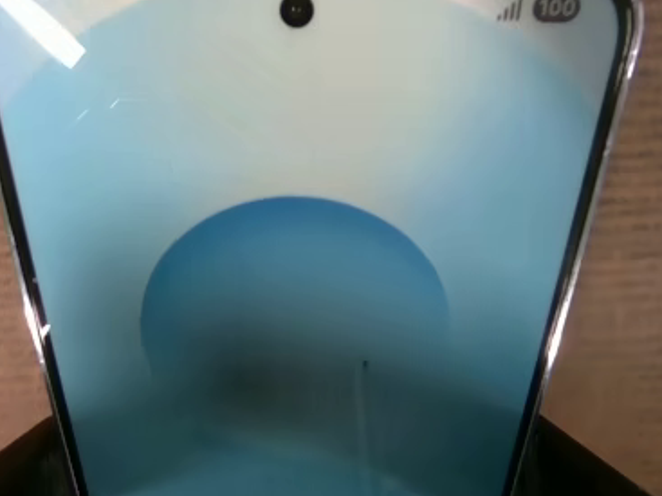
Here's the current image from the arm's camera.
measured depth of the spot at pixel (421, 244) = 7.5 centimetres.
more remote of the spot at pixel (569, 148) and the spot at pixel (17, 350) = The spot at pixel (17, 350).
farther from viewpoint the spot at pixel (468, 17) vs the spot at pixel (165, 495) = The spot at pixel (165, 495).
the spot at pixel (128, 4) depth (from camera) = 6.0 centimetres.
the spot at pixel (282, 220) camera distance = 7.2 centimetres.
